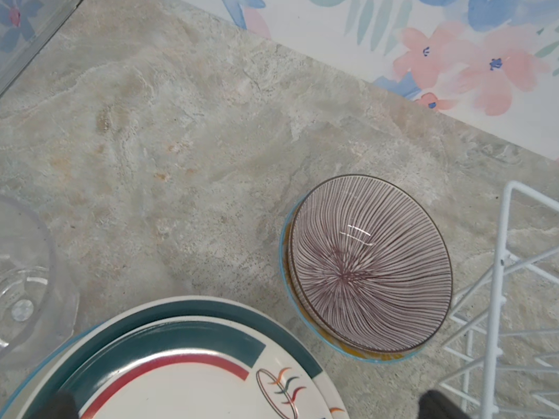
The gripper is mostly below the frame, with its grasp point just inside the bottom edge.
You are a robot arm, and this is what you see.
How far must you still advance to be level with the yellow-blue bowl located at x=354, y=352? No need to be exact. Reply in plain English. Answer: The fingertips would draw level with the yellow-blue bowl located at x=354, y=352 after a forward move of 10 centimetres.
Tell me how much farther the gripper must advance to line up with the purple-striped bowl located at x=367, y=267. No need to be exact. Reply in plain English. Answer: Looking down the gripper's axis, the fingertips are behind the purple-striped bowl located at x=367, y=267 by 17 centimetres.
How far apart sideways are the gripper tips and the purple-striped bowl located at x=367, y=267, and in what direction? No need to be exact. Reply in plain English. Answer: The sideways correction needed to align the end effector with the purple-striped bowl located at x=367, y=267 is 10 centimetres right.
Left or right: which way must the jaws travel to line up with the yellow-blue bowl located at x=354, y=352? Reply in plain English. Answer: For alignment with the yellow-blue bowl located at x=354, y=352, the direction of travel is right.
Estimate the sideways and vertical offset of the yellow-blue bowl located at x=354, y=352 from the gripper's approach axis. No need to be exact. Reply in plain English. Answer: The alignment correction needed for the yellow-blue bowl located at x=354, y=352 in the end effector's frame is 7 centimetres right and 8 centimetres down.
